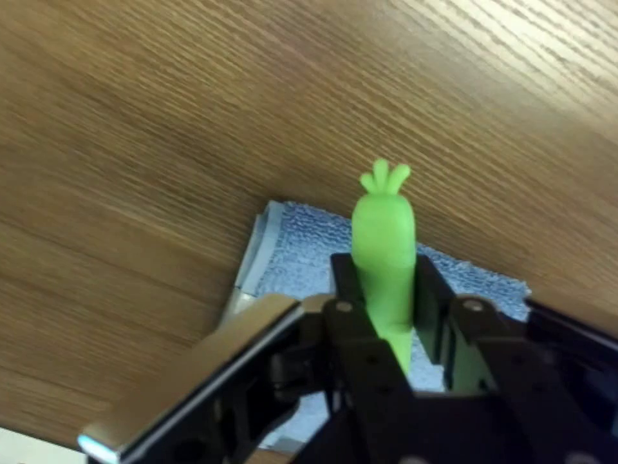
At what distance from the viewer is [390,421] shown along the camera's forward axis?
0.080 meters

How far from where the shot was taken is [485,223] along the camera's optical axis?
0.266 meters

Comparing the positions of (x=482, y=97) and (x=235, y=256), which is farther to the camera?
(x=235, y=256)

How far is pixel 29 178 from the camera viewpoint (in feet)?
0.776

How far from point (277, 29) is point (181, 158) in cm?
7.8

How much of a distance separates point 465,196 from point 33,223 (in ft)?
0.756

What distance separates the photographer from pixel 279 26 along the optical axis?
0.713 feet

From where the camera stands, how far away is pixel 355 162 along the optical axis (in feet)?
0.805

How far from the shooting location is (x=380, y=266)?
0.518 ft

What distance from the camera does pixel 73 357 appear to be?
0.920 ft

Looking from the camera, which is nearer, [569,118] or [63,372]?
[569,118]

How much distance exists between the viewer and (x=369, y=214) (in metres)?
0.159

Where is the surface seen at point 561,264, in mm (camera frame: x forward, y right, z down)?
(279, 148, 19)

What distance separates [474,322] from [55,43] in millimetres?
212

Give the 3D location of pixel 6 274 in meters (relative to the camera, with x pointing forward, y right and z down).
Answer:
(0.256, -0.165, 0.023)

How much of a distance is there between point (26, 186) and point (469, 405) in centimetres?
23.5

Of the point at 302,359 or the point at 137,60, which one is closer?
the point at 302,359

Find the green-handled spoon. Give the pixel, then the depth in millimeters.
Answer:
(384,232), 157 millimeters
